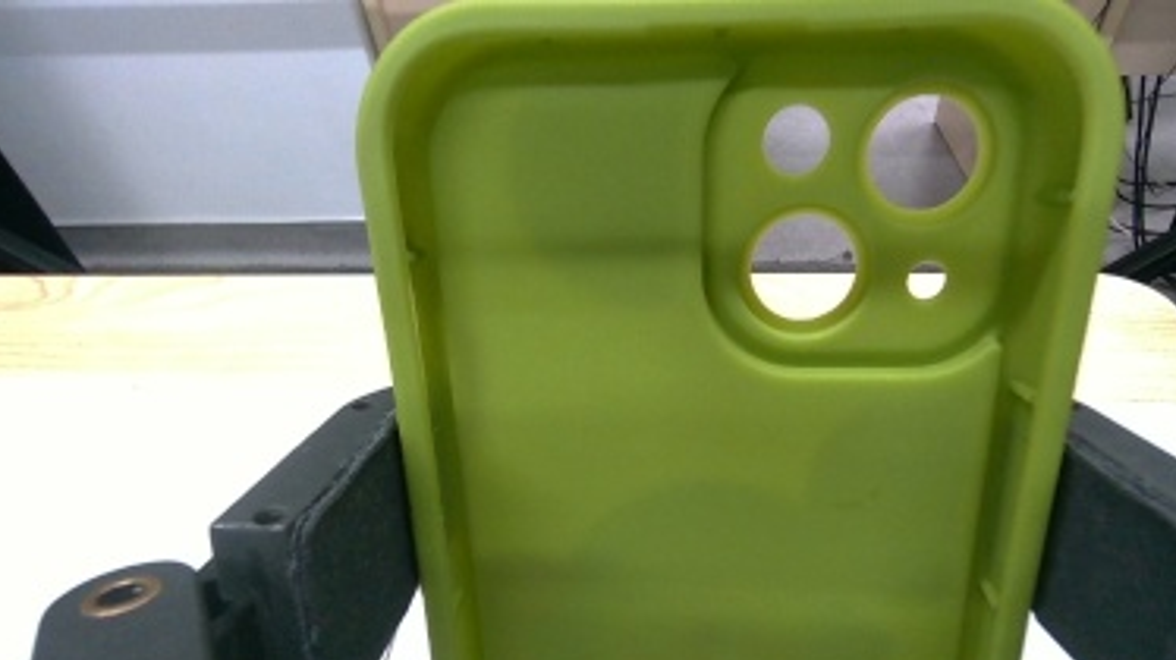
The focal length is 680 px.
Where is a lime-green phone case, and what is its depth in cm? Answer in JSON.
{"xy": [721, 473], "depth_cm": 8.3}
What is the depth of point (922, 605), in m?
0.086
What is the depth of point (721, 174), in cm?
7.4
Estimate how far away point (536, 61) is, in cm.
7.0
